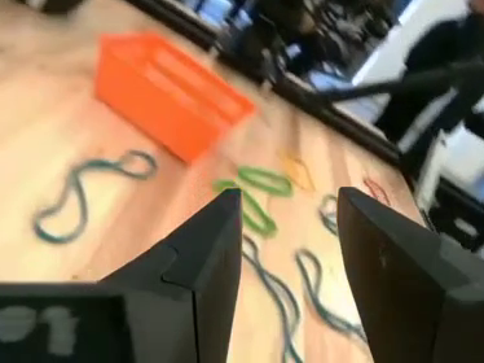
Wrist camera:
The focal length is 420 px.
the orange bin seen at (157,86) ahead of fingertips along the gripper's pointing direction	285 millimeters
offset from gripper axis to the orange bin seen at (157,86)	left 103 millimeters, then down 36 millimeters
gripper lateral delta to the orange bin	left 103 millimeters
